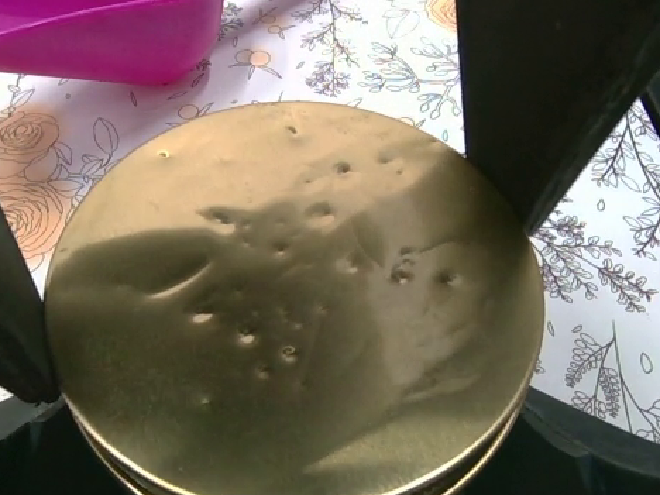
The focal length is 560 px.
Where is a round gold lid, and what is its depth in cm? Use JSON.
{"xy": [294, 295], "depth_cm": 8.6}
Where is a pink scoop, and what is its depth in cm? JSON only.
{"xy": [112, 13], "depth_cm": 16.7}
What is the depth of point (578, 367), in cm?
15.6
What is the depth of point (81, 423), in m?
0.077
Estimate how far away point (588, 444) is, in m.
0.079
